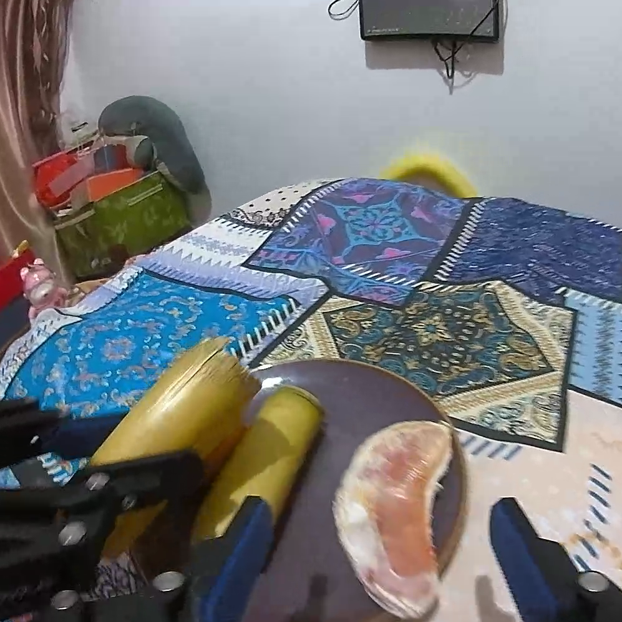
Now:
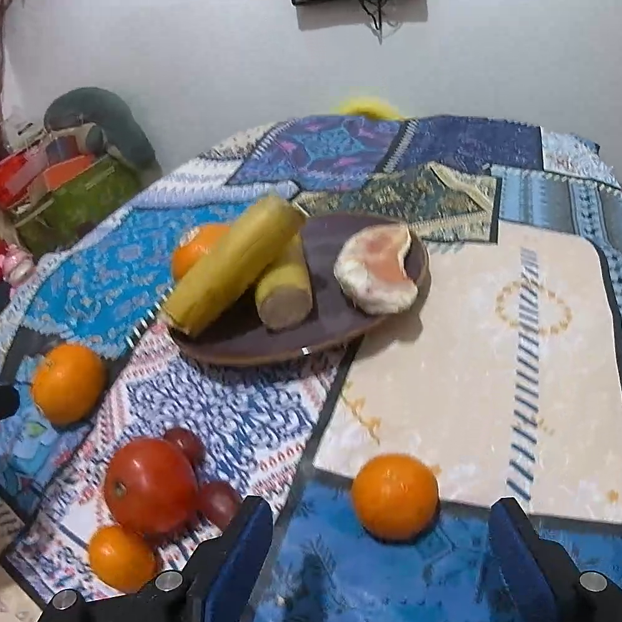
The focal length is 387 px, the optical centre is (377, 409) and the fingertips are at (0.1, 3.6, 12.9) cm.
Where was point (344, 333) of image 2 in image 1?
out of view
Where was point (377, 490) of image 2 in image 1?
out of view
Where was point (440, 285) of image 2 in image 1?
[479, 526]
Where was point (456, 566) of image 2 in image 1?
out of view
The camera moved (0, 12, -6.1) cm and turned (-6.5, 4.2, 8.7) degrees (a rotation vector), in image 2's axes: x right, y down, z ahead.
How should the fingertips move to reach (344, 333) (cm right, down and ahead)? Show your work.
Match in image 1: out of view, so can't triangulate
Depth ≈ 21.2 cm
Right of the camera = (x - centre x) × depth / focal length = (344 - 377) × 21.2 / 387 = -1.8 cm
Down from the camera = (y - centre y) × depth / focal length = (333 - 409) × 21.2 / 387 = -4.2 cm
Offset = (right, down, depth) - fingertips = (-1.8, -4.2, 21.2) - (0.1, 3.6, 12.9) = (-1.9, -7.8, 8.3) cm
Is that point where the fingertips would close? no
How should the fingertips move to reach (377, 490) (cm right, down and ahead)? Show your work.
Match in image 1: out of view, so can't triangulate
Depth ≈ 15.3 cm
Right of the camera = (x - centre x) × depth / focal length = (377 - 377) × 15.3 / 387 = 0.0 cm
Down from the camera = (y - centre y) × depth / focal length = (490 - 409) × 15.3 / 387 = 3.2 cm
Offset = (right, down, depth) - fingertips = (0.0, 3.2, 15.3) - (0.1, 3.6, 12.9) = (-0.1, -0.4, 2.4) cm
Is that point where the fingertips would close? no
